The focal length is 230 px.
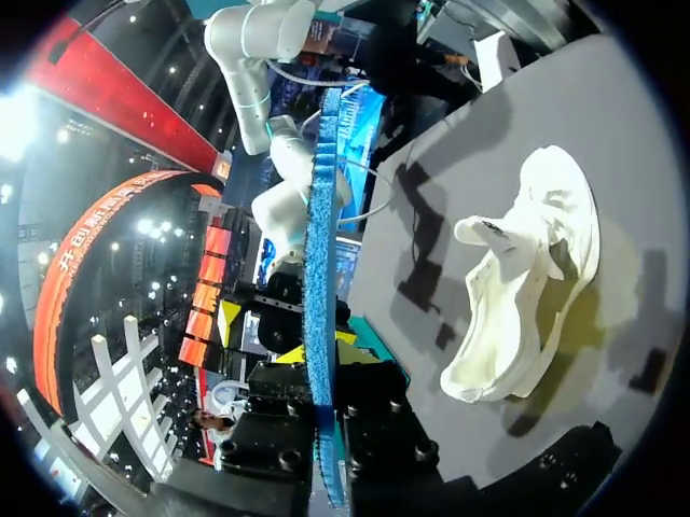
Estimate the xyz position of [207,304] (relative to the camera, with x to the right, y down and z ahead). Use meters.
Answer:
(-3.379, 1.200, 5.158)

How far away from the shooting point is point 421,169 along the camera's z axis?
1.875 ft

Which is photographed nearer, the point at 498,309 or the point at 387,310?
the point at 498,309

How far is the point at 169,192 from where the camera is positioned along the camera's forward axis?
380.2 centimetres

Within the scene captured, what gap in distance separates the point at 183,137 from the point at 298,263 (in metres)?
4.887

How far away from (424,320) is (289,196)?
354 millimetres

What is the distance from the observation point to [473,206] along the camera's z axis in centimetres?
34.7

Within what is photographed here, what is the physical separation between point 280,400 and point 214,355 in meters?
6.463

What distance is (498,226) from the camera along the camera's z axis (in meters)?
0.135

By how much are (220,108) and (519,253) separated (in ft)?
21.365

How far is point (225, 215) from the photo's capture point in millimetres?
5326

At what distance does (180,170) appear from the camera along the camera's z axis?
3896mm

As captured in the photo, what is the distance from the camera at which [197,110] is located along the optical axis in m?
3.617

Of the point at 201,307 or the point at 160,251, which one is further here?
the point at 201,307

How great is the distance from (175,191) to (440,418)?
5.582 metres

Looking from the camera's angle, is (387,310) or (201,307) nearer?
(387,310)

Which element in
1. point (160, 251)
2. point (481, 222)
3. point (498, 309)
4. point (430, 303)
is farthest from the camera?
point (160, 251)

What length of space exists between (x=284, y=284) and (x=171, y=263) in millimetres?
5867

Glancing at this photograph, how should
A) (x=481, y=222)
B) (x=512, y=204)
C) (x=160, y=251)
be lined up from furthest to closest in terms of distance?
1. (x=160, y=251)
2. (x=512, y=204)
3. (x=481, y=222)

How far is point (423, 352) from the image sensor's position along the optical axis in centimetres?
40.0

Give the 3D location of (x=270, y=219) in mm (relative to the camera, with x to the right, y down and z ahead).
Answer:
(-117, -67, 378)

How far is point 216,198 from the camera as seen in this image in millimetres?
5207

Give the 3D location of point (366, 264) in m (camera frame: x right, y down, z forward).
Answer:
(0.110, 0.025, 0.888)
